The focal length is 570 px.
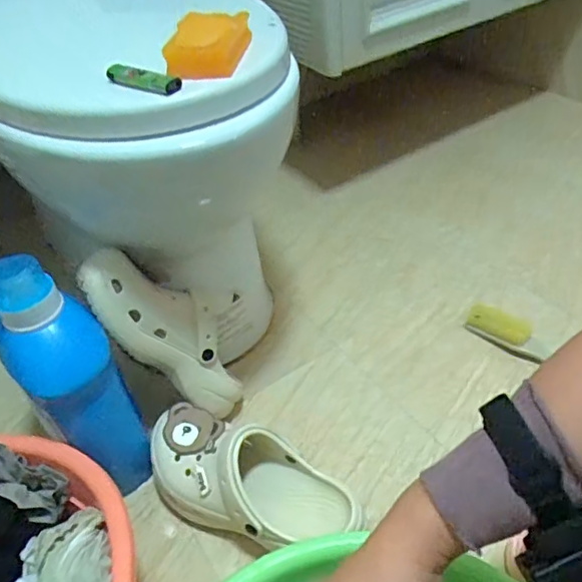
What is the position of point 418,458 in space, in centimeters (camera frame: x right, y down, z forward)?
(15.3, 20.1, 68.3)

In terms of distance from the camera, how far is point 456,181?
4.130 ft

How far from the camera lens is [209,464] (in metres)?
0.619

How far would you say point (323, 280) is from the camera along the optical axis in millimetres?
920

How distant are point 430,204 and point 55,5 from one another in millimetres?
841

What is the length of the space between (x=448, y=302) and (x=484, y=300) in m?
0.053

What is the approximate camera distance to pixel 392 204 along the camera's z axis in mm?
1324

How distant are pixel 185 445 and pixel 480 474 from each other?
38.4cm

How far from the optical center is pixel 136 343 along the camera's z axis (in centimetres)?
63.0

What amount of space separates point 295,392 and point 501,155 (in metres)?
0.791

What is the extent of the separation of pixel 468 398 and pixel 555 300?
0.234 m

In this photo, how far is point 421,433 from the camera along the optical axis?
28.08 inches

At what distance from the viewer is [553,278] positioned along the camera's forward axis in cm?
89.1

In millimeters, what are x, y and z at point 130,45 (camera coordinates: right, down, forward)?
(-225, -345, 799)

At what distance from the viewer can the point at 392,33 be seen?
2.948ft

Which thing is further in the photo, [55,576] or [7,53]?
[7,53]

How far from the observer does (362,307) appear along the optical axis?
2.895 feet

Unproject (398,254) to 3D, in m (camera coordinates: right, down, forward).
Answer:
(0.181, -0.061, 0.959)

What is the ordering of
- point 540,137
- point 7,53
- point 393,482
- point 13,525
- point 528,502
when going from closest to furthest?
point 528,502 → point 13,525 → point 393,482 → point 7,53 → point 540,137

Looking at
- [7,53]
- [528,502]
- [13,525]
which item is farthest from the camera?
[7,53]

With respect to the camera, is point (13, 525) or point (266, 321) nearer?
point (13, 525)

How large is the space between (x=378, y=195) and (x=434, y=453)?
0.749 m
